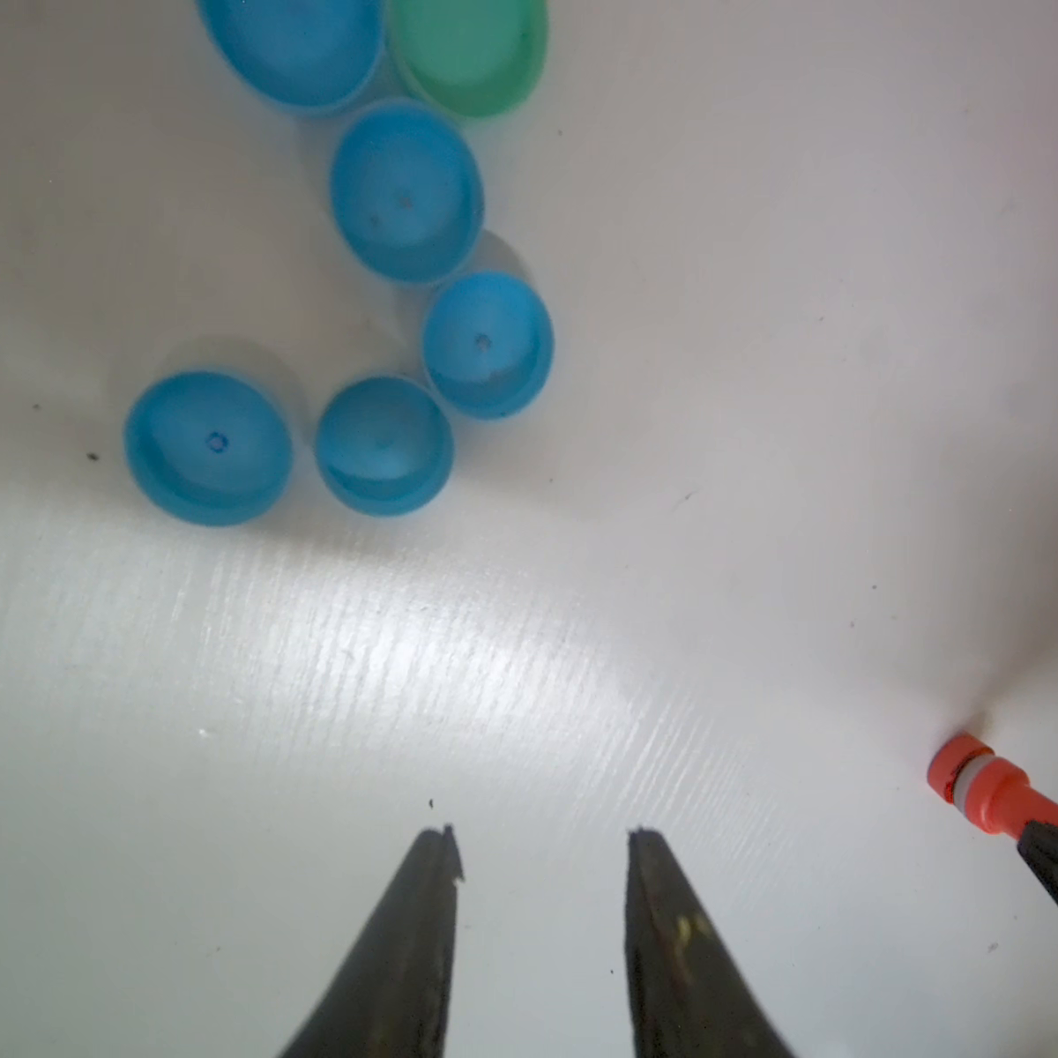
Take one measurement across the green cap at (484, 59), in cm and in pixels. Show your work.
Actual size ≈ 2.5 cm
Edge pixels: (395, 59), (544, 59)
Size in pixels = 544 - 395 = 149 px
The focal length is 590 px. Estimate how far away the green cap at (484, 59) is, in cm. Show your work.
Depth = focal length · actual size / size in pixels = 590 · 2.5 / 149 = 9.9 cm
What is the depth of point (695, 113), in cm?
11.7
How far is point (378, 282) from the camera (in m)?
0.110
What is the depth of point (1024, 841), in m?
0.212
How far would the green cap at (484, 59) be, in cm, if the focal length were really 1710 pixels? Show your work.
Depth = focal length · actual size / size in pixels = 1710 · 2.5 / 149 = 28.7 cm
